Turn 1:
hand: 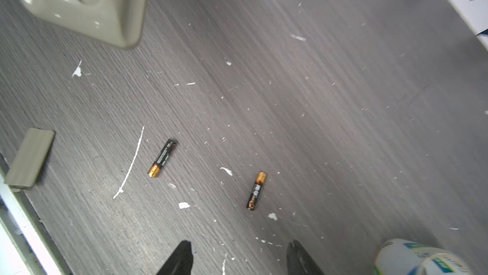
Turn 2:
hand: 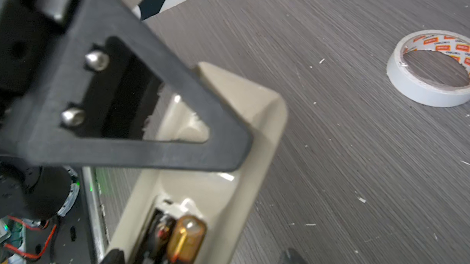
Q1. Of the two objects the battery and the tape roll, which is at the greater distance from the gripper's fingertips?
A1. The tape roll.

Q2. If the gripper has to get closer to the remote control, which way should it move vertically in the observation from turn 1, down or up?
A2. Up.

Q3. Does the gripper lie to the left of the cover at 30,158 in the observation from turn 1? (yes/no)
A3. No.

